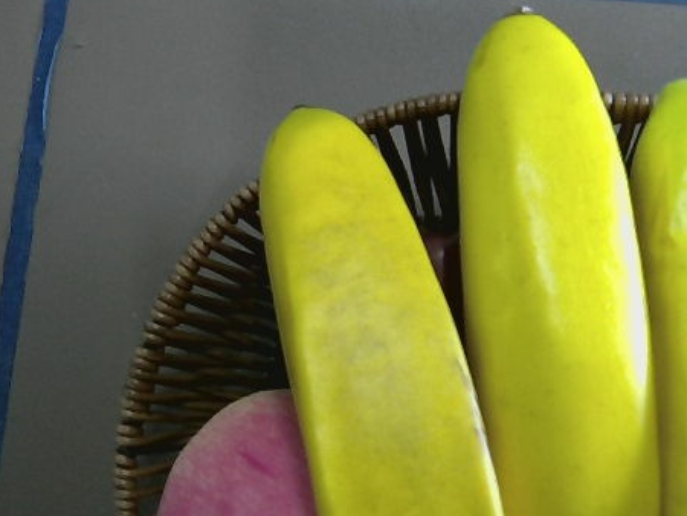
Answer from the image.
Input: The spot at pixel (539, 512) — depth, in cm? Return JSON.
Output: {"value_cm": 14.8}
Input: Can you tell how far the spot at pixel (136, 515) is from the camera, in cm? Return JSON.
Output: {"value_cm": 21.7}
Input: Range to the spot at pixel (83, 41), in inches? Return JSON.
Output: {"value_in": 10.6}
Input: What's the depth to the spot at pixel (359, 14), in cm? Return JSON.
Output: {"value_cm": 26.3}
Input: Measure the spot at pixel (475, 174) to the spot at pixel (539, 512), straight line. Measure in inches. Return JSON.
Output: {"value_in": 2.9}
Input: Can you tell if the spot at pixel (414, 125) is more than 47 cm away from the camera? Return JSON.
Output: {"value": false}
